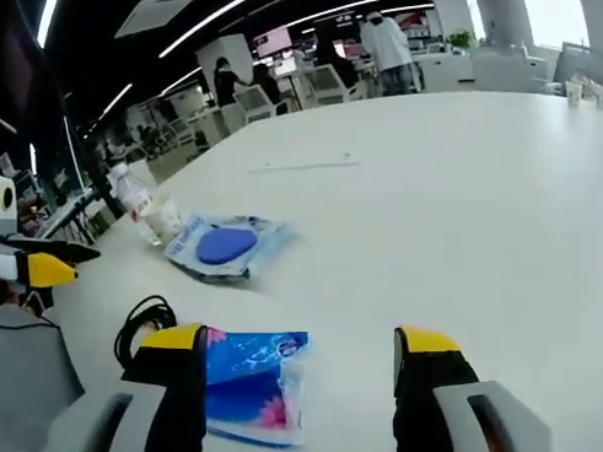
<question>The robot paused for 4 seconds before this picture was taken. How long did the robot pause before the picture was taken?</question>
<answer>It paused for 4 seconds.</answer>
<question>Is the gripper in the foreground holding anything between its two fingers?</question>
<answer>No, its fingers are spread apart and nothing is clamped between them, though a flowery packet lies by the left one.</answer>
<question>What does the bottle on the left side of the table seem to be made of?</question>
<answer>Clear plastic</answer>
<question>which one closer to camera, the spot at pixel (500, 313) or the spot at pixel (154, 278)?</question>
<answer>Looks like the spot at pixel (500, 313).</answer>
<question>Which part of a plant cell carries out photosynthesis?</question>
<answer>The chloroplast</answer>
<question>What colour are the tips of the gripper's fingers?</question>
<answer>The fingertips are yellow.</answer>
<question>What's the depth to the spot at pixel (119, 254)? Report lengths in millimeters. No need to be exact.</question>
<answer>495 mm, roughly.</answer>
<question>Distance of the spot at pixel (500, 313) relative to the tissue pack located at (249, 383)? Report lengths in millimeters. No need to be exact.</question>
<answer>They're about 214 mm apart.</answer>
